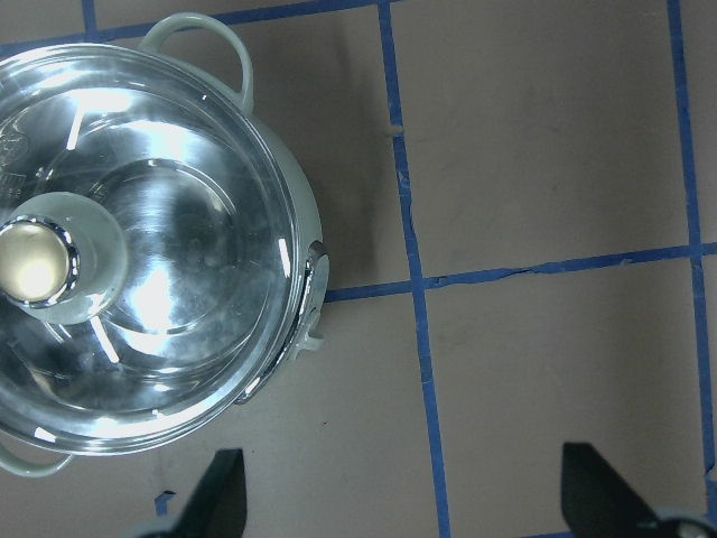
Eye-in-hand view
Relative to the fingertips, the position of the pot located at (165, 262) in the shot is higher.
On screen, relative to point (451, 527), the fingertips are higher.
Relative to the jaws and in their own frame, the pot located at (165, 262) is 14 cm to the left, 4 cm up and 18 cm forward.
